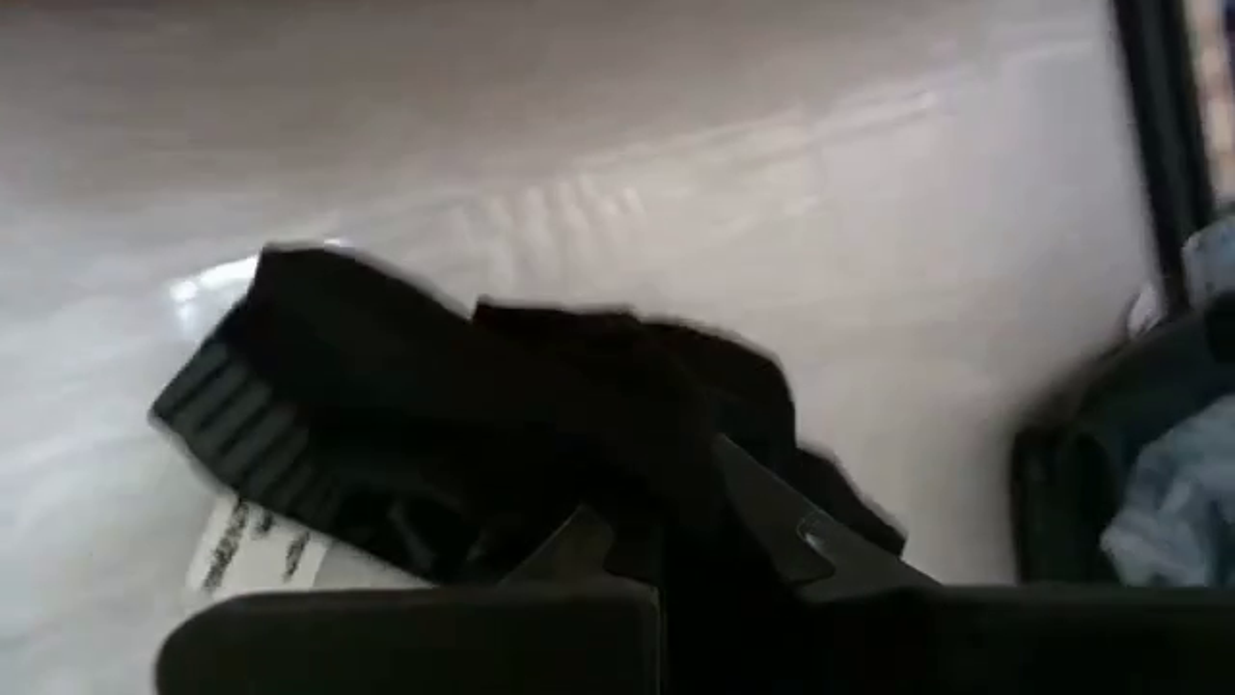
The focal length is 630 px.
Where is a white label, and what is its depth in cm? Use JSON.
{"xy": [259, 553], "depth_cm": 19.5}
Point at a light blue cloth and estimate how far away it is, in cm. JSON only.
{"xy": [1168, 539], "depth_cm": 31.4}
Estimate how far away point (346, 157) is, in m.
0.210
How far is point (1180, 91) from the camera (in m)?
0.501
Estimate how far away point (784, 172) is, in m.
0.302
